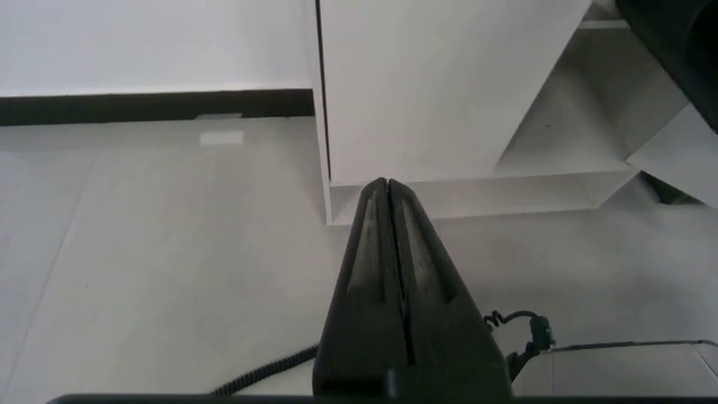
Operator: Tell me how far into the scene point x=669, y=91 sits, measured from the camera. Use meters. Return JSON.
Robot: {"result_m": 0.310}
Operator: So how far away from us is point x=559, y=39 in this picture (meters)? Return JSON.
Robot: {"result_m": 0.226}
Operator: Point x=663, y=152 — depth (meters)? Return JSON.
Robot: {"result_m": 0.331}
